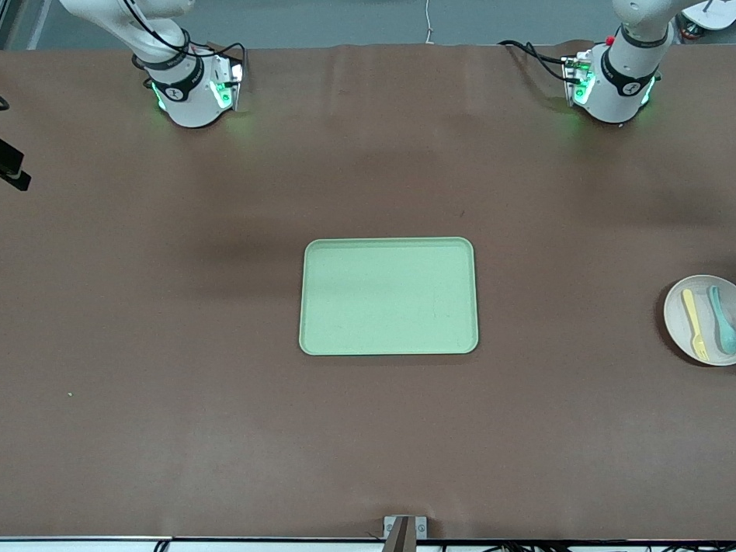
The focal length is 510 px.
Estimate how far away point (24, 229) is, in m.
1.21
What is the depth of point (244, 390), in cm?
106.8
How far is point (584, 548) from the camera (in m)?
0.95
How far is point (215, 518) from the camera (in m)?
0.98
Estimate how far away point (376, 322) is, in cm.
111.1
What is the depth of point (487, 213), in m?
1.20
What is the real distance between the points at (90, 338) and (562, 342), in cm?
102.0
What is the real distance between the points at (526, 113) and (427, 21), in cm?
147.2
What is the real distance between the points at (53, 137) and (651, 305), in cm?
149.9
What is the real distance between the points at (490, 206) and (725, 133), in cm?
63.6
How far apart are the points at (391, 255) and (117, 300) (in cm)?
62.0
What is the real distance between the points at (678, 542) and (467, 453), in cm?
41.7
